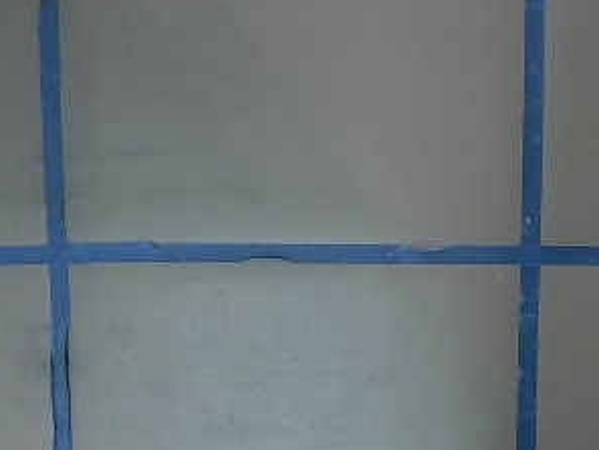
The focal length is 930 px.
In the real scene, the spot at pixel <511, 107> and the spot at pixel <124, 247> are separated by twenty-one centimetres, point to point.
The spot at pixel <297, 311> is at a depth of forty-eight centimetres.
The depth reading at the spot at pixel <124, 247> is forty-nine centimetres.
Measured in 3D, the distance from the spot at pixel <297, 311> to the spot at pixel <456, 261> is nine centimetres.
